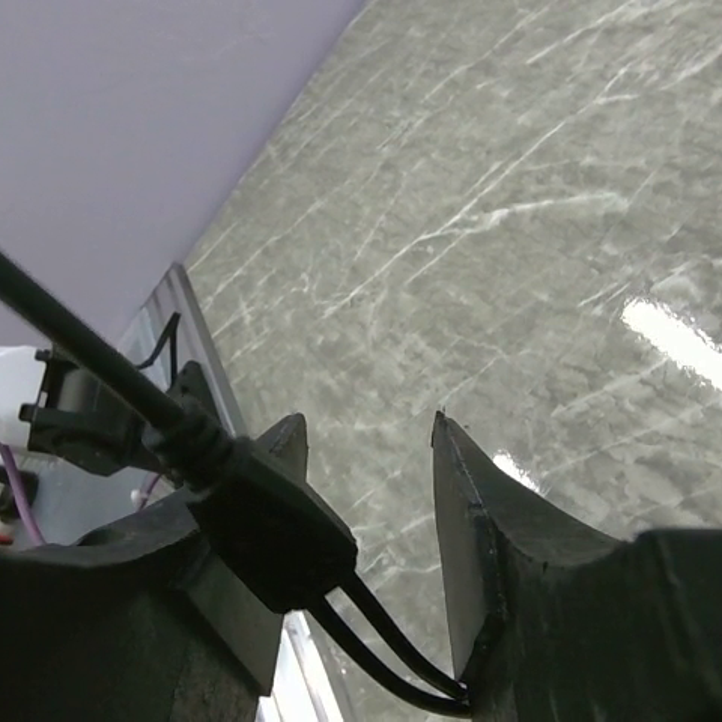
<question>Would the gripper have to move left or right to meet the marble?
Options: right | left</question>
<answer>right</answer>
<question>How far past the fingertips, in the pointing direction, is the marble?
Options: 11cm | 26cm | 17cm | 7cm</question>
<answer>26cm</answer>
